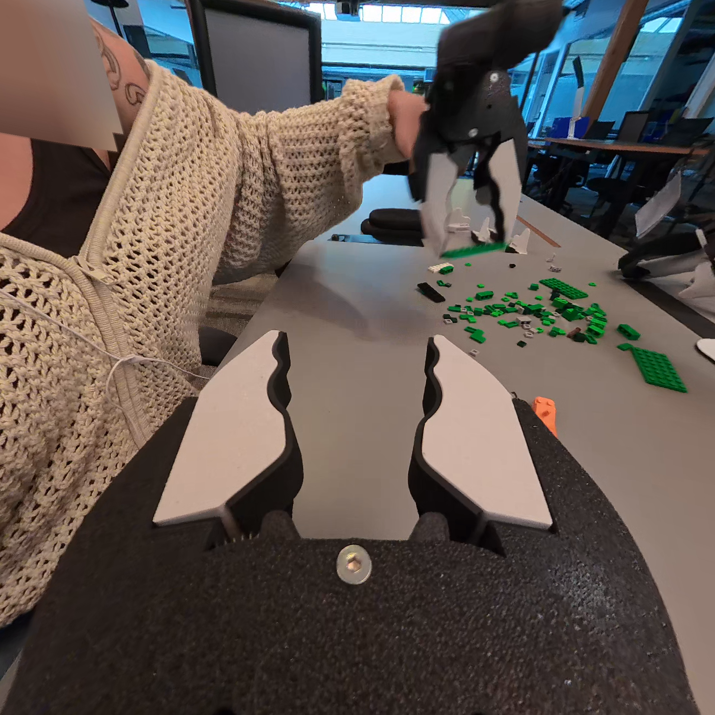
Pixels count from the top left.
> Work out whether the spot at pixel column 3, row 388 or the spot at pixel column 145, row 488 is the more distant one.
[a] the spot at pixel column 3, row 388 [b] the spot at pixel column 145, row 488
[a] the spot at pixel column 3, row 388
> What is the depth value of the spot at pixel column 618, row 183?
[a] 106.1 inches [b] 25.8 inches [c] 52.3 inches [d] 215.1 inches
[a] 106.1 inches
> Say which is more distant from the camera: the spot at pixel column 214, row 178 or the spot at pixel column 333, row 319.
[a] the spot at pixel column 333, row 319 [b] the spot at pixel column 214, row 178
[a] the spot at pixel column 333, row 319
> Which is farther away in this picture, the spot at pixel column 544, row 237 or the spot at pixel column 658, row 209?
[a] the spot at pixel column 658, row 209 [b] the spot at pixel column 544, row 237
[a] the spot at pixel column 658, row 209
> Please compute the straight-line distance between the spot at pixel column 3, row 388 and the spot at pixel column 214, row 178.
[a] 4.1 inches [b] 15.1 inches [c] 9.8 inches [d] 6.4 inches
[c] 9.8 inches
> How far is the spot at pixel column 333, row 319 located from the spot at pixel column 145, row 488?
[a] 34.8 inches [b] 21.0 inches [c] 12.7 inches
[c] 12.7 inches
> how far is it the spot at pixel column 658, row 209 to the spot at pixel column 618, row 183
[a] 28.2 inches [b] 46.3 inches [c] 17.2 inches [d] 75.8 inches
[c] 17.2 inches
